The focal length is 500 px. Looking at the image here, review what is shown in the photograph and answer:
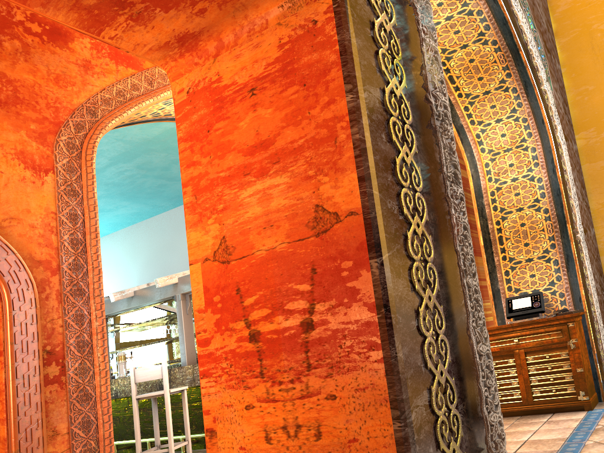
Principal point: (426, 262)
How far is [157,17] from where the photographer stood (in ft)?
7.45

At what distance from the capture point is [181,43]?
2473 mm

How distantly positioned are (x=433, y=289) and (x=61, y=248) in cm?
332

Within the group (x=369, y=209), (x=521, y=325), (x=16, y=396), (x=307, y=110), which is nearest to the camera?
(x=369, y=209)

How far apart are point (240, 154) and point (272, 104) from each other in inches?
11.4

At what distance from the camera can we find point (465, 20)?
17.3 ft

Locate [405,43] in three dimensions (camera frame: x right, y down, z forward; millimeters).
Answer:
(-113, -1158, 2654)

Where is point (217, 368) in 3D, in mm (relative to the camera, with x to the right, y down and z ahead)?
(-966, 506, 2388)

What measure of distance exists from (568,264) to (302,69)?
4.43 metres

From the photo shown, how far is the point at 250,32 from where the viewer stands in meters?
2.38

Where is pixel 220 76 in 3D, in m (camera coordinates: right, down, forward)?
(-1.02, -0.92, 2.48)

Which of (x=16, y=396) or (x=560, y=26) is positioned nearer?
(x=16, y=396)

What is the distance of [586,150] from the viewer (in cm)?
792

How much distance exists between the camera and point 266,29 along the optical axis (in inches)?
92.2

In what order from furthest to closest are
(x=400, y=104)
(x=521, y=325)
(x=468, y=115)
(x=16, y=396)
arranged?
1. (x=468, y=115)
2. (x=521, y=325)
3. (x=16, y=396)
4. (x=400, y=104)

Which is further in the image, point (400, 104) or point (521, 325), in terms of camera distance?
point (521, 325)

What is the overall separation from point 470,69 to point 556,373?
3.59m

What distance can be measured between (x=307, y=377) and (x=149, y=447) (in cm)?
685

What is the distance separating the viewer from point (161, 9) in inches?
87.4

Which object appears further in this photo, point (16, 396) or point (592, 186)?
point (592, 186)

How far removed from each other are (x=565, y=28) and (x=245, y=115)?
7254mm

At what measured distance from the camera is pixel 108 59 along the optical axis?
15.3 feet

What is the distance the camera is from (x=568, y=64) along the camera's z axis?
811 centimetres
